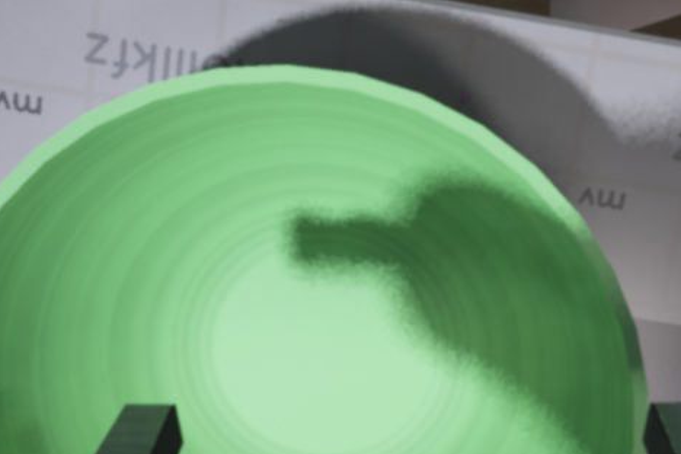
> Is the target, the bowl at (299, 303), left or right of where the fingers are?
Left.
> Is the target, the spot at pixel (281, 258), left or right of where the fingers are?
Left.
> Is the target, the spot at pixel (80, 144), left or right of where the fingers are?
Left.
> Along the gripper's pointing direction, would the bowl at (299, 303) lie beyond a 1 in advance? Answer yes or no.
Yes.
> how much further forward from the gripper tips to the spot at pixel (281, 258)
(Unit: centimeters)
7.2 cm.
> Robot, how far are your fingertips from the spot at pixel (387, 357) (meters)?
0.073 m.
